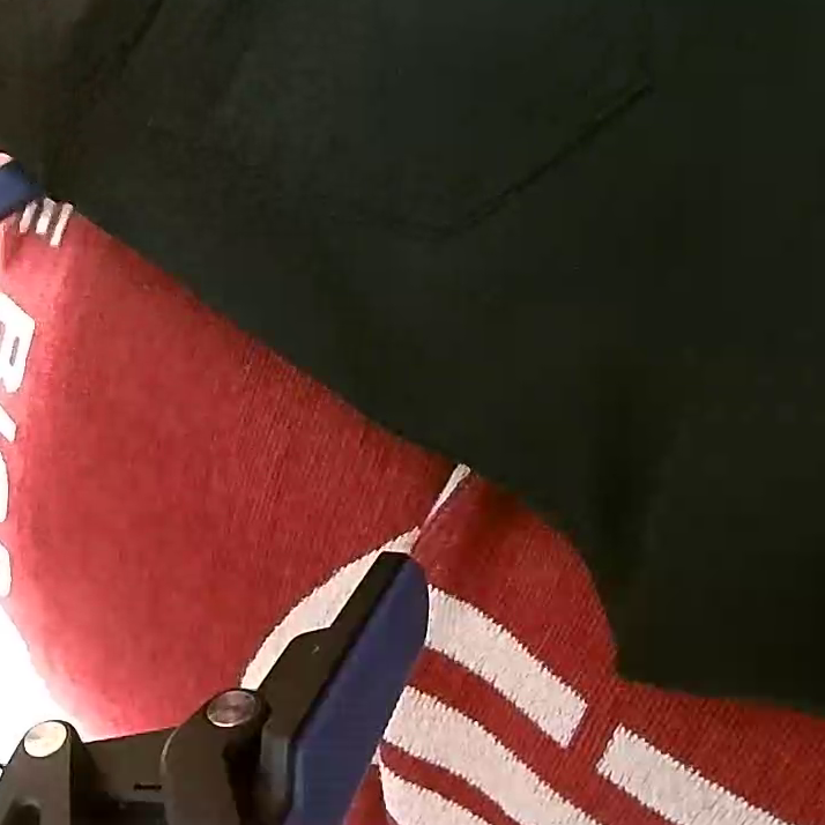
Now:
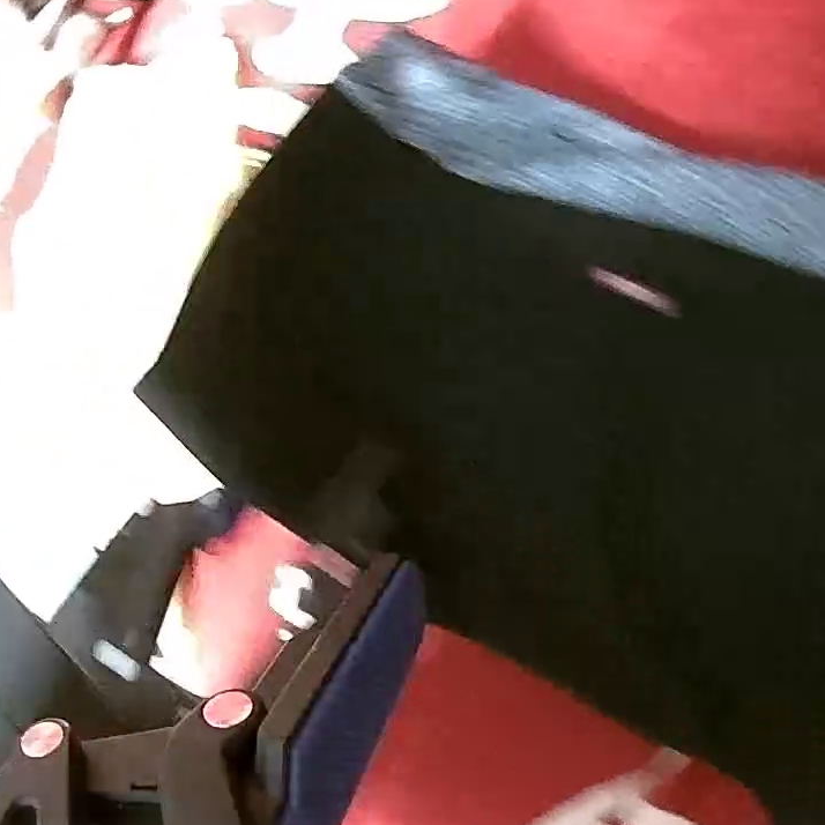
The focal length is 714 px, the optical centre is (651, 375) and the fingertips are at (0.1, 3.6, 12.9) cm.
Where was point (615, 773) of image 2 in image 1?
[386, 538]
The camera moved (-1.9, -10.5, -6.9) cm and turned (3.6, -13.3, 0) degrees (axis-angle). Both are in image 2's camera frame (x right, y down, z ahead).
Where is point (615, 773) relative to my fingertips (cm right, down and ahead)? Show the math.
Match in image 1: (386, 538)
Lens distortion: too large to triangulate
Depth: about 24.8 cm
Right of the camera: about -1.4 cm
Down from the camera: about 15.6 cm
From the fingertips = (right, down, depth) - fingertips = (-1.4, 15.6, 24.8) - (0.1, 3.6, 12.9) = (-1.5, 12.0, 11.9) cm
Between the fingers? no
